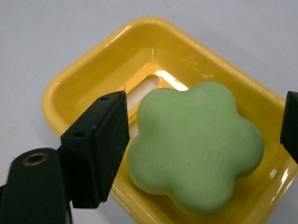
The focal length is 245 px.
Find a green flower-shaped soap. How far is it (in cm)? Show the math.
Position in the image: (197, 145)
Endpoints: (139, 117), (251, 170)
Size in the image = sqrt((251 - 139)**2 + (170 - 117)**2) = 124 px
Physical size ~ 5.7 cm
Distance = focal length * physical size / size in the image = 245 * 5.7 / 124 = 11.3 cm
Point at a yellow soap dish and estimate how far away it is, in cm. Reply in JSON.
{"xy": [116, 55], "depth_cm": 15.6}
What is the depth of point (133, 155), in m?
0.110
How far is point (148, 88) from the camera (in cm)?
16.7
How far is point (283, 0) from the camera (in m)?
0.216
